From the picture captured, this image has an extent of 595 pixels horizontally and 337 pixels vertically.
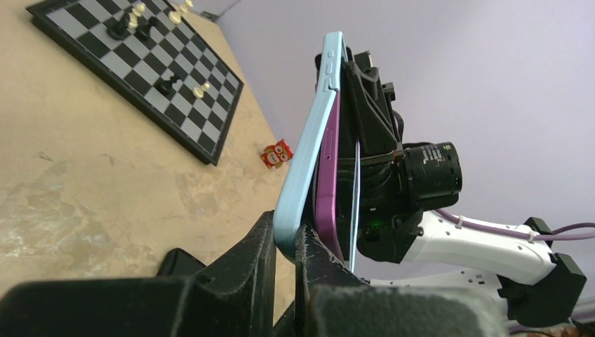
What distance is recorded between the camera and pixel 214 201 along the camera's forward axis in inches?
20.49

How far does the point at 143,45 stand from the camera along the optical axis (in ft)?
1.663

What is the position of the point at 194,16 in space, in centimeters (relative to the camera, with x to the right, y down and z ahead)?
(-26.8, -38.5, 74.5)

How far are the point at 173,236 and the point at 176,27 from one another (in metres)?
0.443

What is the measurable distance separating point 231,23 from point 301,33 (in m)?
0.219

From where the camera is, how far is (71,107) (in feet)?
1.235

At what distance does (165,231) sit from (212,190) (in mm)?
131

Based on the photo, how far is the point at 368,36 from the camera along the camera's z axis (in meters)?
0.719

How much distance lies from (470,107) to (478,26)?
0.171 m

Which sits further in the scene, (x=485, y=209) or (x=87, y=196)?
(x=485, y=209)

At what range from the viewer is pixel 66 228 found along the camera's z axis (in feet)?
1.030

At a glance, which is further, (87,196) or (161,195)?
(161,195)

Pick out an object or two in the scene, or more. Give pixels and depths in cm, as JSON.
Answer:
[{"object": "purple phone", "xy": [328, 178], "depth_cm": 13.2}, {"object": "pale blue case", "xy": [307, 165], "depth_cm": 12.7}]

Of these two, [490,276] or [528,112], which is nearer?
[490,276]

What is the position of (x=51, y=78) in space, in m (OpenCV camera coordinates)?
(-0.313, -0.116, 0.372)

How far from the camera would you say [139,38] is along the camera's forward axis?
50.8cm

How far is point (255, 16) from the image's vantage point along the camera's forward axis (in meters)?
0.822

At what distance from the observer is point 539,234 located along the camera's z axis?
0.393 meters
